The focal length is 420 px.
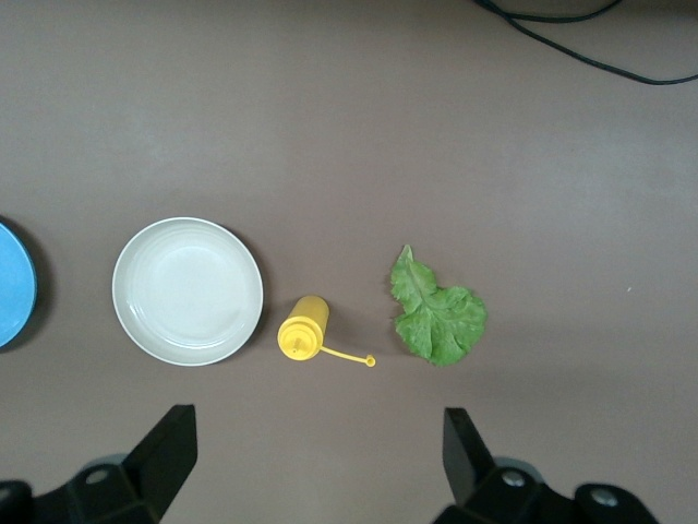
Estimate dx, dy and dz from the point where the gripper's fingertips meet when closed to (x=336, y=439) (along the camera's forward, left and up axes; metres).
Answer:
(0.441, 0.011, -0.192)

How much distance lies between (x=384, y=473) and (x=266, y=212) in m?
0.410

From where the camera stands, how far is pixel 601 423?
60.3 cm

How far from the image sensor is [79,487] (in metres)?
0.101

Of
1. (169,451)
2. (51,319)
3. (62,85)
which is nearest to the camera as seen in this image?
(169,451)

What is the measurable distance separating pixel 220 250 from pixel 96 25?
1.071 feet

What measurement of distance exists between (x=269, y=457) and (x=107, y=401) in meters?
0.246

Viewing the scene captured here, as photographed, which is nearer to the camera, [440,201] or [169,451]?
[169,451]

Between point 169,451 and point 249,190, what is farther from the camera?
point 249,190

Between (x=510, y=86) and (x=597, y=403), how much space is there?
0.458m

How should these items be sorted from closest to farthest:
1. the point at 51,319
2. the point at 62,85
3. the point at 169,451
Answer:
the point at 169,451
the point at 62,85
the point at 51,319

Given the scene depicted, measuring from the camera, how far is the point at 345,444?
606 millimetres

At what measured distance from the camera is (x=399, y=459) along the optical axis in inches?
23.98

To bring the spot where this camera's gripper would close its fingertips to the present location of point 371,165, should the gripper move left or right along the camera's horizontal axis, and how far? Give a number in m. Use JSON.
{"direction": "right", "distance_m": 0.037}

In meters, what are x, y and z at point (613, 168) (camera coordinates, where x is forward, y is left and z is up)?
(0.561, -0.351, 0.128)

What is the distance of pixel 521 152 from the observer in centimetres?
55.8

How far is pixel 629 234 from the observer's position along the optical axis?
1.876 feet

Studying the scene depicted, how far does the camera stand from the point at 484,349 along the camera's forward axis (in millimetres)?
591

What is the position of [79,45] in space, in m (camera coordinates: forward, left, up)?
(0.539, 0.352, 0.282)

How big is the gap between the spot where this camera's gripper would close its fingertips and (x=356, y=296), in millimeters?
418

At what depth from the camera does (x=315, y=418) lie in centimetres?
60.2

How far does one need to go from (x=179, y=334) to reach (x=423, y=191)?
385 mm

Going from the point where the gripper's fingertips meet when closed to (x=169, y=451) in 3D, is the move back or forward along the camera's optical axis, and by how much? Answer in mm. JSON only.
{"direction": "back", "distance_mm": 37}

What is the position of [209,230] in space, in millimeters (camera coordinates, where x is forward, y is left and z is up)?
(556, 187, 44)

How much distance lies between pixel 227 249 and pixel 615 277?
0.533 m

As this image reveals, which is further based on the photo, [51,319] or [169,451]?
[51,319]

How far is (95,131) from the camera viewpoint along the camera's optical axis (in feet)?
1.813
